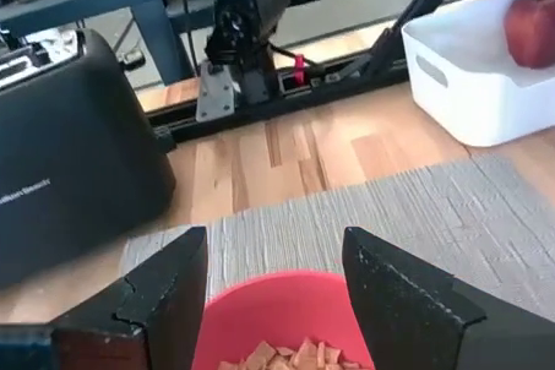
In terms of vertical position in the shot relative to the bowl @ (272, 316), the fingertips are further up.
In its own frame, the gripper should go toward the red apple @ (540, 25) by 28.3 centimetres to the right and 6.1 centimetres up.
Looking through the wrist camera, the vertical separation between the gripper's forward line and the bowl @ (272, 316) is 11.1 centimetres down.
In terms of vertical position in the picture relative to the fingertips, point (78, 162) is further up.
